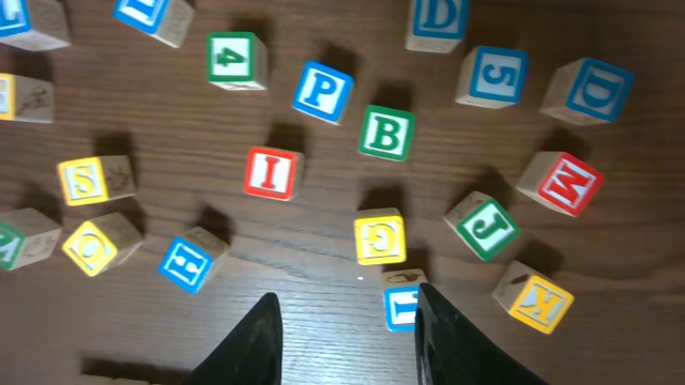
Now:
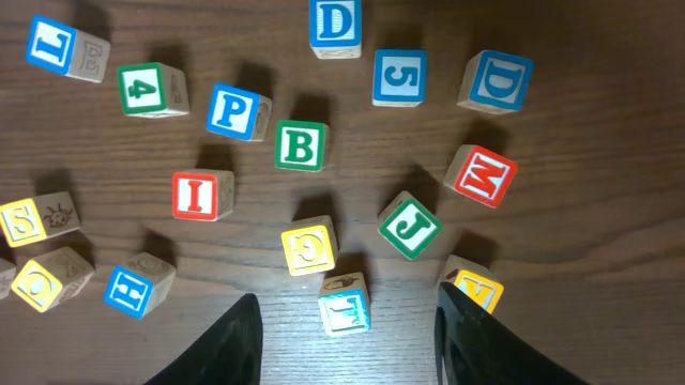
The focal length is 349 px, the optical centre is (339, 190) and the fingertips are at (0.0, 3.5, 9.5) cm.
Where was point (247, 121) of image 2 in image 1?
[335, 102]
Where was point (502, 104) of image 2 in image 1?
[597, 114]
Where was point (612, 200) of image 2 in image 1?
[680, 223]
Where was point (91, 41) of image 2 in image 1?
[180, 4]
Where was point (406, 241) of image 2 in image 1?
[481, 241]
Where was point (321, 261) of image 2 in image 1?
[392, 252]
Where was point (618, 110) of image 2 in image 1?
out of view
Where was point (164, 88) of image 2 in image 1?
[253, 59]
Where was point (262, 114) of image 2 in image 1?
[349, 98]
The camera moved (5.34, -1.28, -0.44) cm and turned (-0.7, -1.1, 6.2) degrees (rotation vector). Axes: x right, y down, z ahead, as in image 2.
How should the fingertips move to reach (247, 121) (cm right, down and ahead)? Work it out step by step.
Same point in image 1: (335, 102)
Lens distortion: small
Corrected for the turn = (335, 102) rotated by (0.7, 1.1, -6.2) degrees = (332, 98)
Parallax in x = 332 - 247 = 85 px
Pixels from centre = 332 - 339 = -7 px
Depth = (focal length · move right - pixels from centre · move ahead) / parallax = (349 · 5.34 - (-7) · (-0.44)) / 85 = (1863.66 - 3.08) / 85 = 1860.58 / 85 = 21.9 cm
Right of the camera = (x - centre x) · depth / focal length = (247 - 339) · 21.9 / 349 = -5.8 cm
Down from the camera = (y - centre y) · depth / focal length = (121 - 190) · 21.9 / 349 = -4.3 cm
Offset = (right, down, depth) - fingertips = (-5.8, -4.3, 21.9) - (0.0, 3.5, 9.5) = (-5.8, -7.8, 12.4) cm
Would closing now pinch that exact spot? no
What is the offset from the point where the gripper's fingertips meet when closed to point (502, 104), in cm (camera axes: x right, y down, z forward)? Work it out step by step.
Same point in image 1: (597, 114)
Lens distortion: small
Corrected for the turn = (597, 114) rotated by (0.7, 1.1, -6.2) degrees = (598, 80)
Parallax in x = 598 - 502 = 96 px
Pixels from centre = 598 - 339 = 259 px
Depth = (focal length · move right - pixels from centre · move ahead) / parallax = (349 · 5.34 - 259 · (-0.44)) / 96 = (1863.66 - (-113.96)) / 96 = 1977.62 / 96 = 20.6 cm
Right of the camera = (x - centre x) · depth / focal length = (502 - 339) · 20.6 / 349 = 9.6 cm
Down from the camera = (y - centre y) · depth / focal length = (104 - 190) · 20.6 / 349 = -5.1 cm
Offset = (right, down, depth) - fingertips = (9.6, -5.1, 20.6) - (0.0, 3.5, 9.5) = (9.6, -8.6, 11.1) cm
Would closing now pinch that exact spot? no
